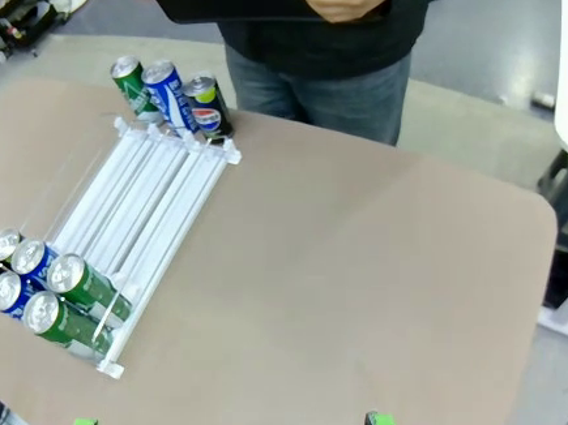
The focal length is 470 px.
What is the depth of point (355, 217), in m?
0.620
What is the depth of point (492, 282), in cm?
53.8
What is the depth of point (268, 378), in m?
0.563
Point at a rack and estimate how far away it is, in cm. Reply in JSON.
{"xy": [128, 214], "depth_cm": 71.5}
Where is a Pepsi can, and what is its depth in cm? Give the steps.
Position in the image: (209, 110)
Edges: (193, 113), (224, 100)
Size in the image = √((224 - 193)² + (113 - 100)²) = 34 px
Real size ≈ 4.8 cm
Distance = focal length × real size / size in the image = 470 × 4.8 / 34 = 66.4 cm
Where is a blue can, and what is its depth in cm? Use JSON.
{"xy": [12, 291], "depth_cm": 54.0}
